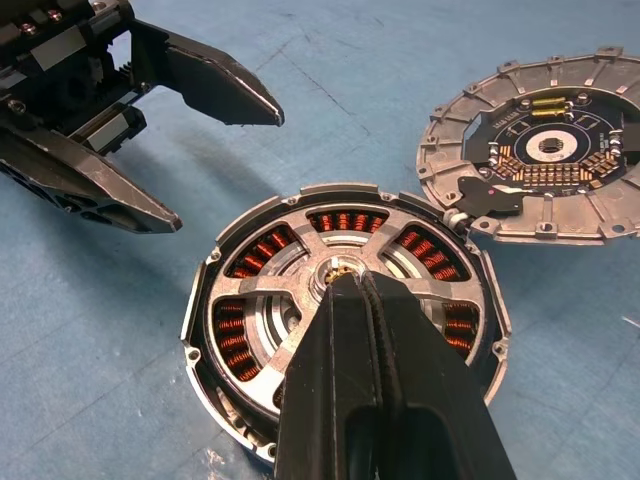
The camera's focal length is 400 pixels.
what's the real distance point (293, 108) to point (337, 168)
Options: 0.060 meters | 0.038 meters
0.060 meters
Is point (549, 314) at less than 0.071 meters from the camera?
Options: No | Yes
No
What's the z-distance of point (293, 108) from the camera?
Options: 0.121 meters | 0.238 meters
0.238 meters
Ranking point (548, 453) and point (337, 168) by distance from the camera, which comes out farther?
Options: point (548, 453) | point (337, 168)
point (337, 168)
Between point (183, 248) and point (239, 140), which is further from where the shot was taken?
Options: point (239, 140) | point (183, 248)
point (239, 140)
